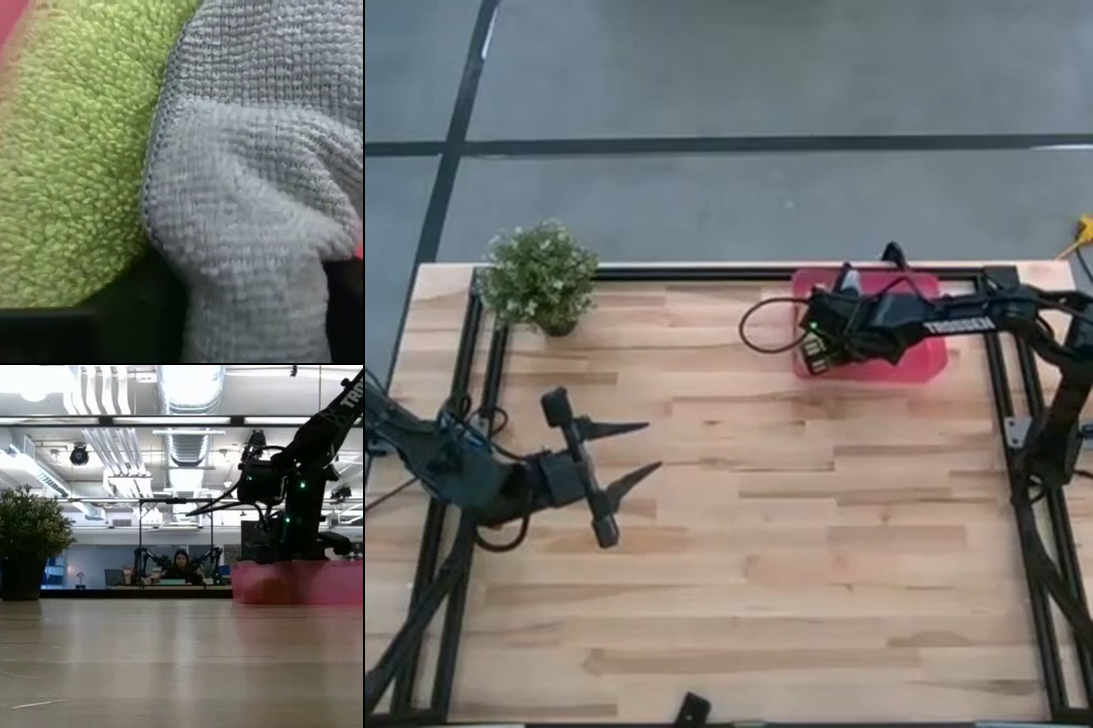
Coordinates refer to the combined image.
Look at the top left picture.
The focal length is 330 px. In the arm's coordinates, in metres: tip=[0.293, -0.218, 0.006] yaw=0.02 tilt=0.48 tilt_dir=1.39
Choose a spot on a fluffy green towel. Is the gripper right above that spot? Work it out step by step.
Fluffy green towel: at (56, 172)
Where the gripper would land: (246, 237)
Error right in the picture ≈ -0.053 m
Error up in the picture ≈ 0.017 m
Picture right, in the arm's axes = (cos(yaw), sin(yaw)) = (cos(0.02), sin(0.02)) = (1.000, 0.020)
Picture up, in the arm's axes = (-sin(yaw), cos(yaw)) = (-0.020, 1.000)
Move = error right * picture right + error up * picture up = -0.053 * (1.000, 0.020) + 0.017 * (-0.020, 1.000) = (-0.053, 0.016) m
Target = tip + move = (0.293, -0.218) + (-0.053, 0.016) = (0.240, -0.202) m
Distance to move = sqrt((-0.053)^2 + 0.016^2) = 0.055 m
Lined up (within 0.02 m)? 0.055 >= 0.02, so no
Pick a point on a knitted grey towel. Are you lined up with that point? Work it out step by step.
Knitted grey towel: at (299, 172)
Where the gripper would land: (246, 237)
Error right in the picture ≈ 0.004 m
Error up in the picture ≈ 0.017 m
Picture right, in the arm's axes = (cos(yaw), sin(yaw)) = (cos(0.02), sin(0.02)) = (1.000, 0.020)
Picture up, in the arm's axes = (-sin(yaw), cos(yaw)) = (-0.020, 1.000)
Move = error right * picture right + error up * picture up = 0.004 * (1.000, 0.020) + 0.017 * (-0.020, 1.000) = (0.004, 0.017) m
Target = tip + move = (0.293, -0.218) + (0.004, 0.017) = (0.297, -0.201) m
Distance to move = sqrt(0.004^2 + 0.017^2) = 0.017 m
Lined up (within 0.02 m)? 0.017 < 0.02, so yes
